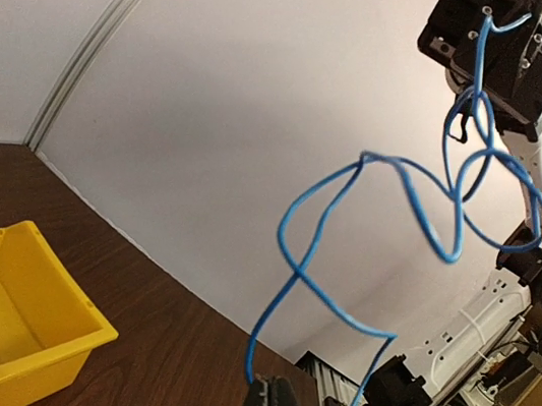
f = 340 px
the yellow plastic bin located at (17, 329) along-axis distance ahead of gripper: 4.4 inches
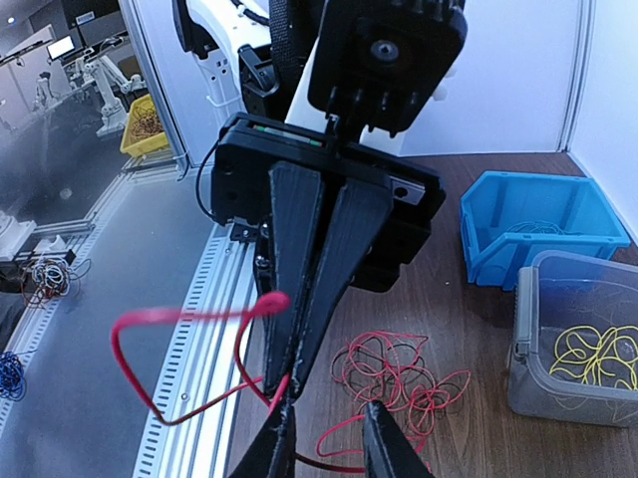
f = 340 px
the grey bin located at (568, 291) along-axis distance ahead of gripper: 8.8 inches
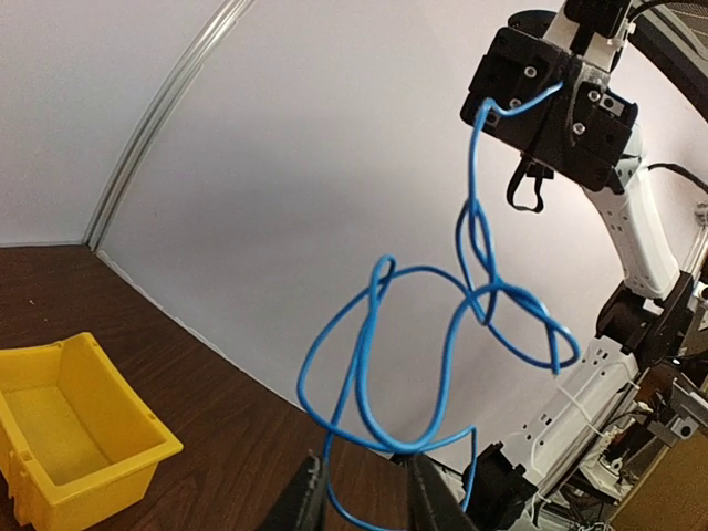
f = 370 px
the yellow plastic bin located at (82, 443) along-axis distance ahead of gripper: 3.6 inches
